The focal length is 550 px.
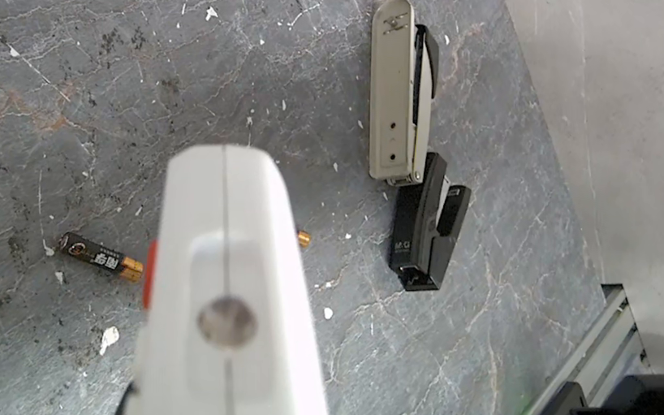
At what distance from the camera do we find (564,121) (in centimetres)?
78.5

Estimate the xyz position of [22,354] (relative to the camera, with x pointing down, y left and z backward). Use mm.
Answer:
(62, 139, -235)

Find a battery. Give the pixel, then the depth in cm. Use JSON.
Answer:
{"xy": [101, 259], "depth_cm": 25.8}

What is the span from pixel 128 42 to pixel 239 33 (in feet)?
0.297

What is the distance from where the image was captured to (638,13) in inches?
27.81

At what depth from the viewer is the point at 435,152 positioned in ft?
1.581

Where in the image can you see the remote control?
[227,399]

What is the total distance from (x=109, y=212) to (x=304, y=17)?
8.82 inches

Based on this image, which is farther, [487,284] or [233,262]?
[487,284]

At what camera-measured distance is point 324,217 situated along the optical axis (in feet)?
1.317

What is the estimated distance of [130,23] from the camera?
0.294 meters

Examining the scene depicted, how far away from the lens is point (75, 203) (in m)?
0.259

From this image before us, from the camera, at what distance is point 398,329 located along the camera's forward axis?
0.446 meters

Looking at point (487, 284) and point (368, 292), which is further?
point (487, 284)

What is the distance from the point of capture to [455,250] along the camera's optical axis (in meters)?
0.527

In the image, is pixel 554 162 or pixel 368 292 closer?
pixel 368 292

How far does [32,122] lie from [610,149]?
713 millimetres

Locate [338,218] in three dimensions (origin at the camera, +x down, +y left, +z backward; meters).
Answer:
(0.005, -0.001, -0.413)

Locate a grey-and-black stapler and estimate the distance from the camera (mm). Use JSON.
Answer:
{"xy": [395, 95], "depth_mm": 459}
